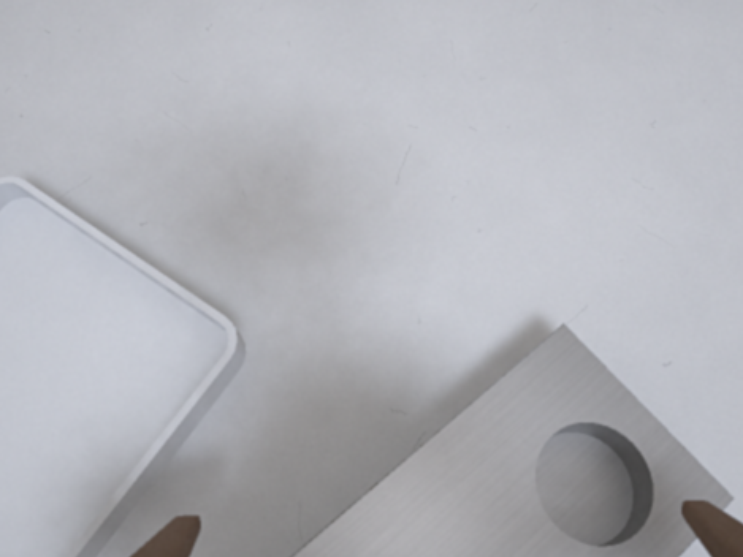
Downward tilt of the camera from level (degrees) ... 68°
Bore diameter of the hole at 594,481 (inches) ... 1.1 inches
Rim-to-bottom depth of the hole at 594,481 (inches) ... 0.6 inches
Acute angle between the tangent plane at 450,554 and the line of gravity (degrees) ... 90°
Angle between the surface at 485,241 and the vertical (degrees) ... 90°
